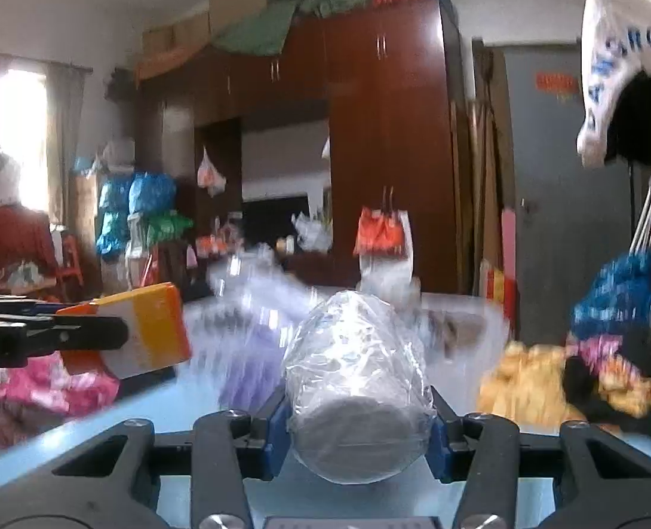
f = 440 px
depth of the spot at column 570, row 171: 2.36 m.
depth of the spot at column 352, row 27: 2.57 m.
depth of the spot at column 106, row 118: 3.64 m.
depth of the spot at column 19, row 400: 0.91 m.
depth of the spot at column 275, row 43: 2.80 m.
depth of the spot at column 302, row 150: 3.36 m.
true distance the spot at column 211, row 204 to the spot at column 19, row 400: 2.63 m.
